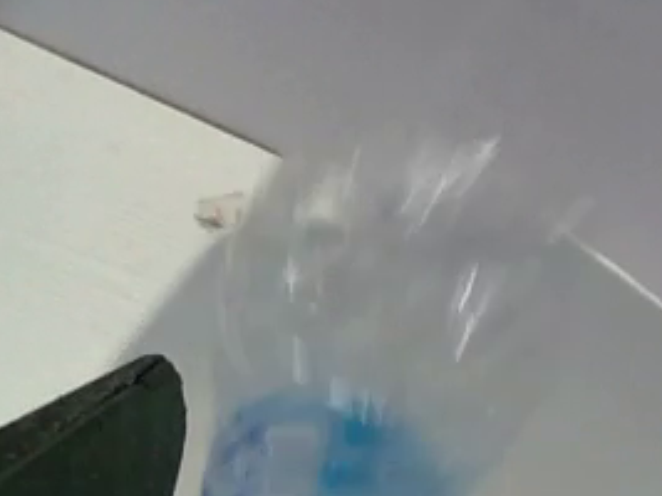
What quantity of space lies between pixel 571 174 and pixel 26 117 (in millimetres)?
292

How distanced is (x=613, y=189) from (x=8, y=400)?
1.059 feet

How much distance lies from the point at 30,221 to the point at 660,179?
0.327m

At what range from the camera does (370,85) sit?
20.12 inches

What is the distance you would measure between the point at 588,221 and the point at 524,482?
0.260 m

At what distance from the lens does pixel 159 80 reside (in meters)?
0.561

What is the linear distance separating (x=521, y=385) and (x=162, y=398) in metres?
0.174

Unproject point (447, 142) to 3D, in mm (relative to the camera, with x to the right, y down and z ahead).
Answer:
(64, -57, 530)

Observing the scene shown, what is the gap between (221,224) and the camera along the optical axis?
1.819ft

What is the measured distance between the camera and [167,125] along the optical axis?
0.570 meters

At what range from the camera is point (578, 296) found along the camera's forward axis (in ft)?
0.869

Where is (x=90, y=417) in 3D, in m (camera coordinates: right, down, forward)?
(-0.028, 0.020, 0.121)

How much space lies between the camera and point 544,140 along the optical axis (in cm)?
50.4

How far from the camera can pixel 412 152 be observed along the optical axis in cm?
54.7

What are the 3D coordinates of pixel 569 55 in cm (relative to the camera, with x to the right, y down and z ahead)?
(11.2, -9.1, 45.1)

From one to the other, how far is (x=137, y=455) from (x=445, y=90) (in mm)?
387

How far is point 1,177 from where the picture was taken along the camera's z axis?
0.526 meters

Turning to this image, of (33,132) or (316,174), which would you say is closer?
(33,132)

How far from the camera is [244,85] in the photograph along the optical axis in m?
0.543
